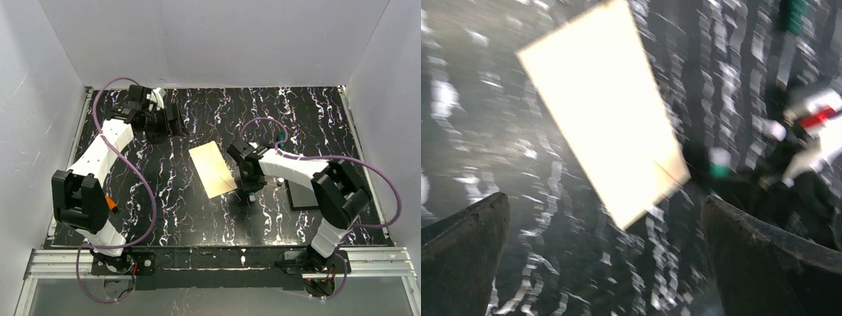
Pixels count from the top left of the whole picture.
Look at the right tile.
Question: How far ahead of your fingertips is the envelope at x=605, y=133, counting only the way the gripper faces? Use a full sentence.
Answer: Along where the gripper points, the separation between its tips and the envelope at x=605, y=133 is 14.9cm.

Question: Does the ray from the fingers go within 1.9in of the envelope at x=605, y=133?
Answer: No

